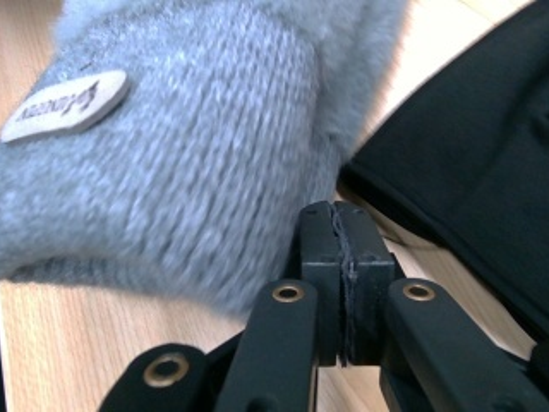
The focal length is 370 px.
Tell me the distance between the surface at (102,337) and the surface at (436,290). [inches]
4.6

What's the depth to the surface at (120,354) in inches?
5.2

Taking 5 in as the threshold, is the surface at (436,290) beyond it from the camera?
no

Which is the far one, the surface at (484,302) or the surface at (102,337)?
surface at (102,337)

